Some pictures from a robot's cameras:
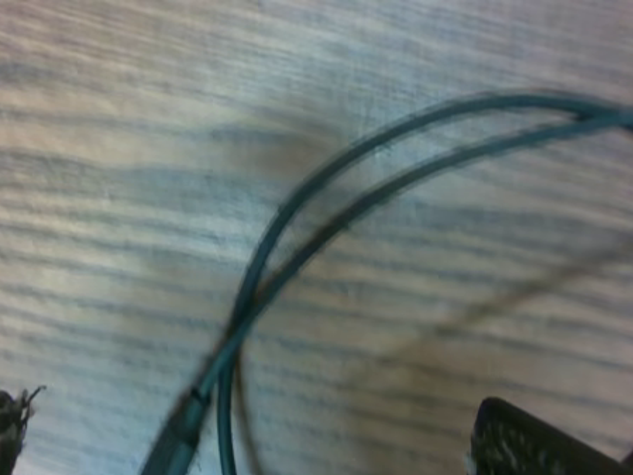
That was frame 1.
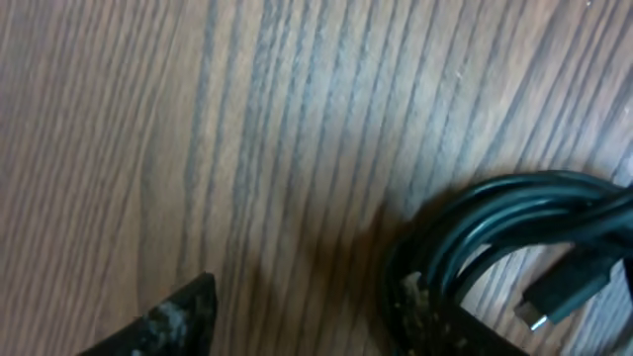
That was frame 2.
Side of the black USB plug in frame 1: left.
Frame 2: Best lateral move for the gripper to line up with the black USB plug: right.
